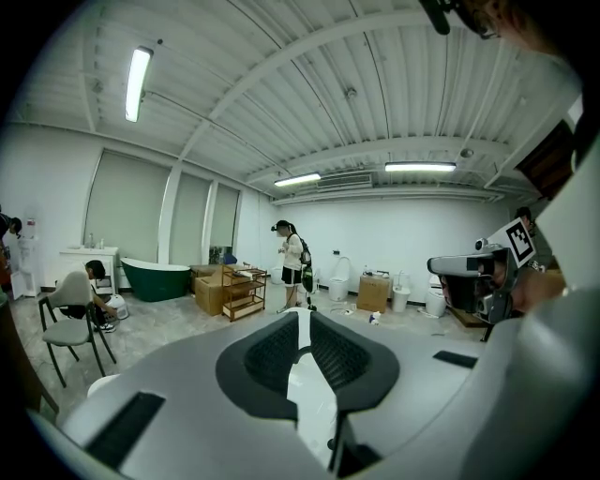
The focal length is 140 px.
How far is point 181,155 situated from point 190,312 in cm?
294.8

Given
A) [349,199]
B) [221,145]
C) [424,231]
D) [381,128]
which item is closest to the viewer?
[381,128]

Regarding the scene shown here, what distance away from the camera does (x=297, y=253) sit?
198.7 centimetres

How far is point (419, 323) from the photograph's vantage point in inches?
72.64

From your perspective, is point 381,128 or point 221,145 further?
point 221,145

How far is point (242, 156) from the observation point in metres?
2.63

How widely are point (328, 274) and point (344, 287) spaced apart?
75.7 cm

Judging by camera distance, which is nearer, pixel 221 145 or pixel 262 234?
pixel 221 145

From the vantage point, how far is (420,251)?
2703mm

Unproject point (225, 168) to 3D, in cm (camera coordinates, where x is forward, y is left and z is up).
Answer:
(301.3, 189.2, 180.1)

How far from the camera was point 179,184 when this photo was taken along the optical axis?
8.068 ft

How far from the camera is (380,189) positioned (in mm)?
2860

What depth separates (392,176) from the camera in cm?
286.7

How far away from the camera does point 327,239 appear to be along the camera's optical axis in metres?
3.93

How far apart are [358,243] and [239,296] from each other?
2.95 m

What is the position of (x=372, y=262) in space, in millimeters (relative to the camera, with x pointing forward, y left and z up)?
(3272, -1722, -507)

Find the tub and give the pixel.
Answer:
[156, 280]

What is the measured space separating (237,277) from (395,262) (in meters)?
3.29
